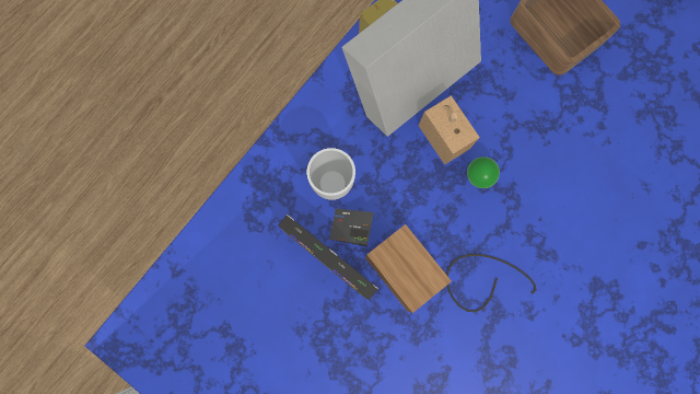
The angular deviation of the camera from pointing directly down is 10°.
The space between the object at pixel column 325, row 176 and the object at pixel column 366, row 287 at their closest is 46 mm.
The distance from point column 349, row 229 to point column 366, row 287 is 122 mm.
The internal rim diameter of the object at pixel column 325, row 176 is 54 mm.
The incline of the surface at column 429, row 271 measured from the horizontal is 0°.
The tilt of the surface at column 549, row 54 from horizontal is 90°.
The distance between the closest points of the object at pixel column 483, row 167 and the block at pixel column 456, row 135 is 17 mm.
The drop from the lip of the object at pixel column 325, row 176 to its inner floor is 74 mm.
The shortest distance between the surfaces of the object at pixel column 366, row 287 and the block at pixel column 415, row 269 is 17 mm.
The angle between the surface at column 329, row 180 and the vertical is 89°.
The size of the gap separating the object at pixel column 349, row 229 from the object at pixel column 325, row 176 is 15 mm.
